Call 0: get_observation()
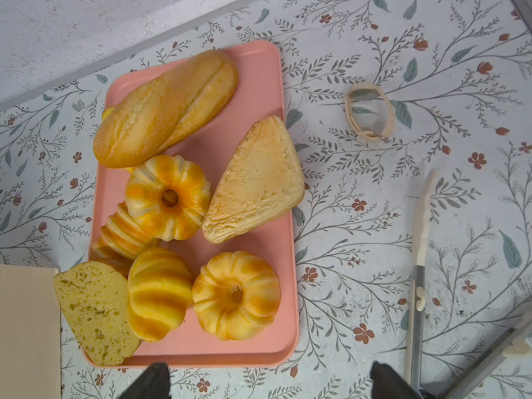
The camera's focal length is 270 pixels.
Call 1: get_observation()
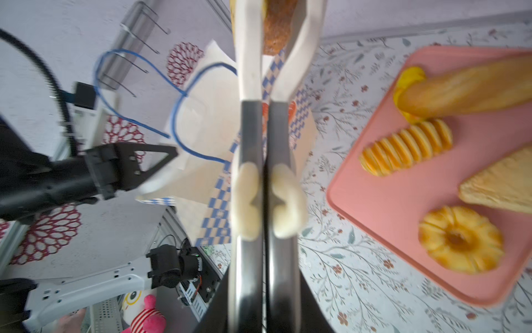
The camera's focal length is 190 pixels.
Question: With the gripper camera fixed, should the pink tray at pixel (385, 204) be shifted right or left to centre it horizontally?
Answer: left

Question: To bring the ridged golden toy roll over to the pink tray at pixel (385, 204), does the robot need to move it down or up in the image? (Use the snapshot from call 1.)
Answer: down

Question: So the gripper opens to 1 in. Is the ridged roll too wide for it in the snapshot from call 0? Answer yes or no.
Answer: yes

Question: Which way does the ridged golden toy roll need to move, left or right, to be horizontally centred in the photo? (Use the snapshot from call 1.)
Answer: left

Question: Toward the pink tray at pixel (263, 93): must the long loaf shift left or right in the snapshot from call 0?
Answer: right

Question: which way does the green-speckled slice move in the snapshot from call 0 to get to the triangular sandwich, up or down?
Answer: up

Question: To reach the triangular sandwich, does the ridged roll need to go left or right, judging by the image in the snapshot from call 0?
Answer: right

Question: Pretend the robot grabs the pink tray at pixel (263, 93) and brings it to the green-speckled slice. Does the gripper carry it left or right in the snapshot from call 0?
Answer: left

